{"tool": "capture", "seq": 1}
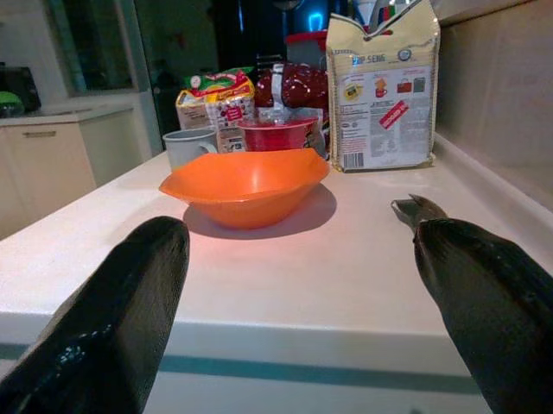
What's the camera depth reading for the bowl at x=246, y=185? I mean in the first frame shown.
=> Approx. 46.0 centimetres
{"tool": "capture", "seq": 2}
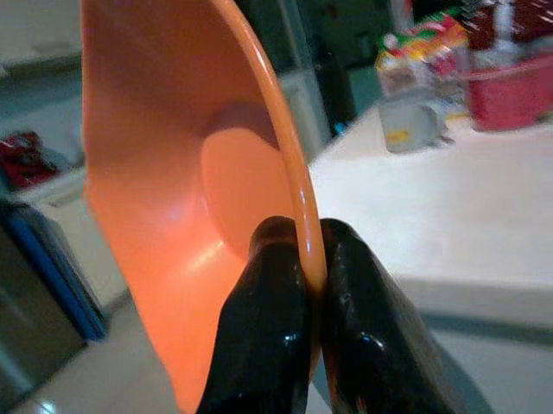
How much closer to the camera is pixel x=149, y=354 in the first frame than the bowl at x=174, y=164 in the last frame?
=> 13.0 centimetres
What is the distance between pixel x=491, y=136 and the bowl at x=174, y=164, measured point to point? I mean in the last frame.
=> Approx. 42.6 centimetres
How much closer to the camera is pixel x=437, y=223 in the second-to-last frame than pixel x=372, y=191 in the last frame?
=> 32.9 centimetres
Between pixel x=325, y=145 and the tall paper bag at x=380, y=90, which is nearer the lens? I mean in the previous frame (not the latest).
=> The tall paper bag at x=380, y=90
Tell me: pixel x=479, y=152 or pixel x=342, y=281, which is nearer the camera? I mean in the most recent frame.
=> Pixel x=342, y=281
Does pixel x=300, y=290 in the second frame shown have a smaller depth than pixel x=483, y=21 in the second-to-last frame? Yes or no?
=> Yes
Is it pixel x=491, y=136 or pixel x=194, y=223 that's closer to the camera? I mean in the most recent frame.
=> Pixel x=194, y=223
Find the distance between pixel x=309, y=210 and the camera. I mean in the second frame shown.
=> Approx. 7.0 centimetres
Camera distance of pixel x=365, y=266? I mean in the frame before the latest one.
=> Approx. 29.4 centimetres
